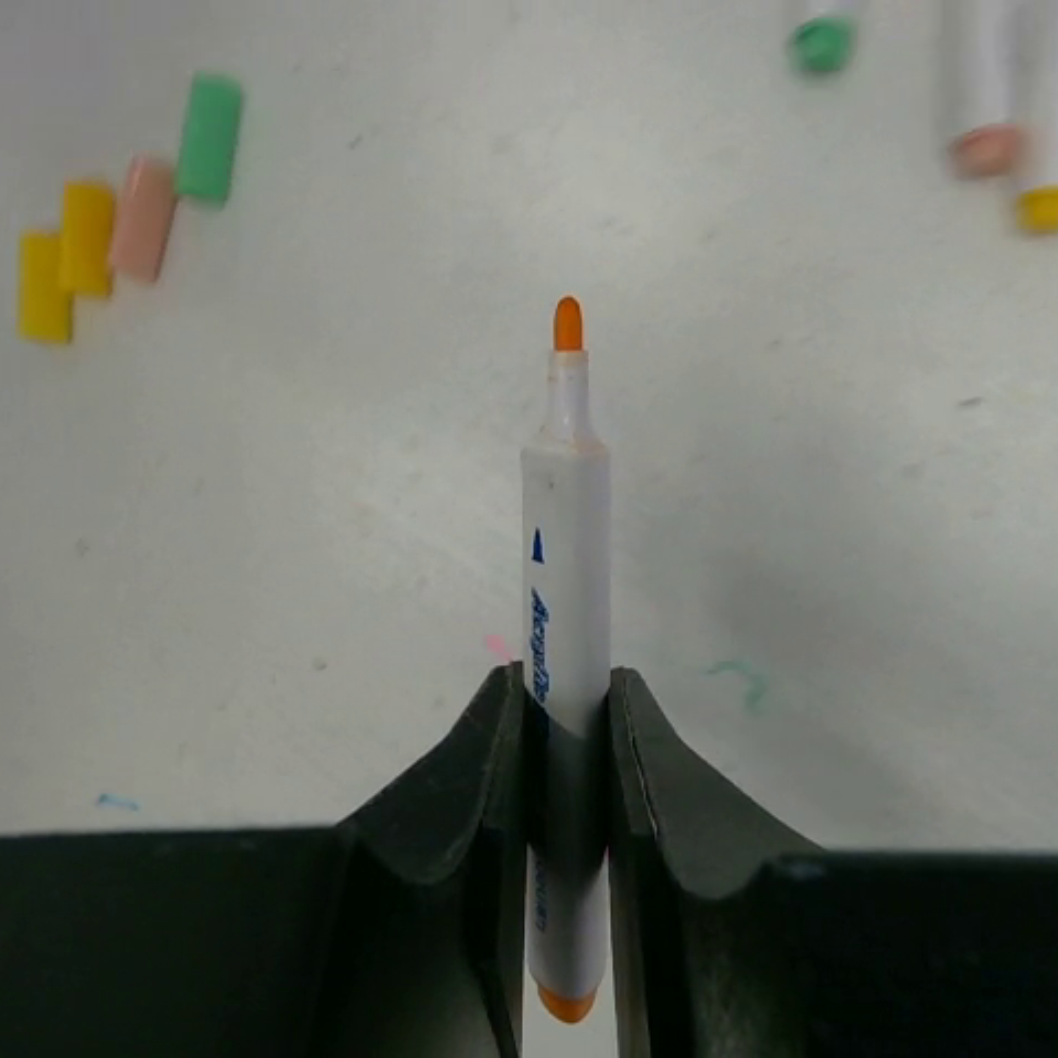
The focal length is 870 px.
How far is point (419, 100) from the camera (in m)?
0.21
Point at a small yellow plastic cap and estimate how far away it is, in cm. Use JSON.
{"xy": [1045, 208], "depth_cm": 17.3}
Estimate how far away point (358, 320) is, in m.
0.22
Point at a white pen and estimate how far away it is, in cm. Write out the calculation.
Location: (565, 461)
Edges: (525, 660), (609, 660)
Span in the image = 609 - 525 = 84 px
Real span ≈ 1.2 cm
Distance = focal length × real span / span in the image = 870 × 1.2 / 84 = 12.4 cm
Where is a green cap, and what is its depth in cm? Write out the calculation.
Location: (825, 42)
Edges: (787, 44), (854, 44)
Span in the image = 854 - 787 = 67 px
Real span ≈ 1.4 cm
Distance = focal length × real span / span in the image = 870 × 1.4 / 67 = 18.2 cm
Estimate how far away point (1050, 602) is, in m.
0.19
